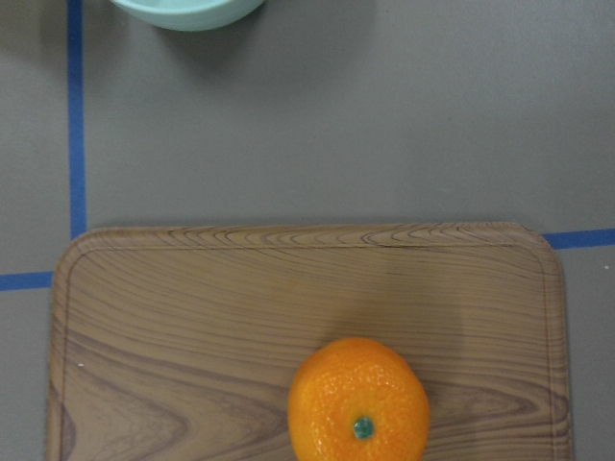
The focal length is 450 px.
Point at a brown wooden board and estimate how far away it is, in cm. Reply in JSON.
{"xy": [186, 328], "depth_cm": 25.9}
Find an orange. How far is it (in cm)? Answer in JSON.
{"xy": [357, 400], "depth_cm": 20.5}
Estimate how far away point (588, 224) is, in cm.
27.4
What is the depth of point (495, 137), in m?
0.281
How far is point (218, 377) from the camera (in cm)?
25.5
